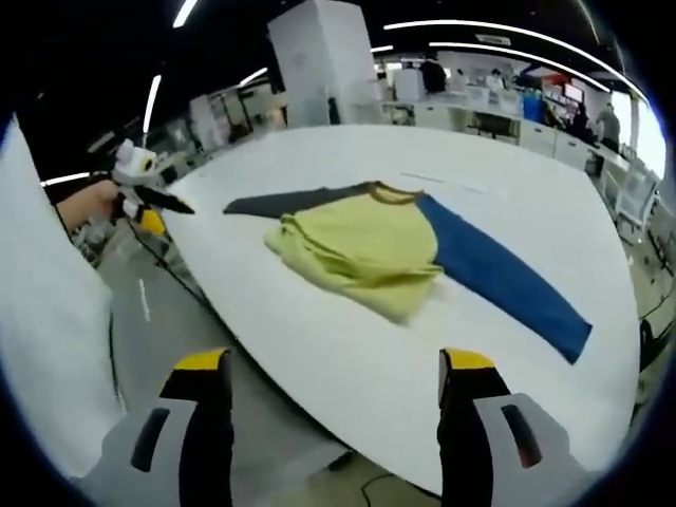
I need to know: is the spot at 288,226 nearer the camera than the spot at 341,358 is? No
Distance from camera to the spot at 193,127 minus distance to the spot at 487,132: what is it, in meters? Roughly 1.973 m
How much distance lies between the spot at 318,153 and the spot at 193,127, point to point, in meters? Roughly 5.604 m
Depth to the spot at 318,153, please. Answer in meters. Roughly 0.881 m
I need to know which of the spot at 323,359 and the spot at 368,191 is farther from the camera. The spot at 368,191
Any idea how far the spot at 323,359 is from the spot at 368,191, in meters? Roughly 0.403 m
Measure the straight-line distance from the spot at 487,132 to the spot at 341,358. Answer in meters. Roughly 3.451 m
